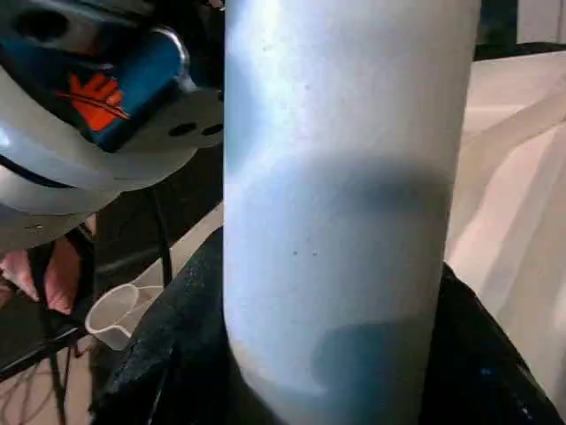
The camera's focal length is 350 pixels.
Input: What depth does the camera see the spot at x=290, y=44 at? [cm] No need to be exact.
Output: 5 centimeters
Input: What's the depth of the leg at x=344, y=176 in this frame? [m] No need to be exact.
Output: 0.06 meters
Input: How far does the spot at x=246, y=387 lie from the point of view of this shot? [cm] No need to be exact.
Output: 7 centimeters
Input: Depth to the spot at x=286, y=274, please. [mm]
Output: 61 millimeters
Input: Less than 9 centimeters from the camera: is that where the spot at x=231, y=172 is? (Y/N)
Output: Y
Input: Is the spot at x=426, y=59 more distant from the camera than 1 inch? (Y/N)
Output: Y
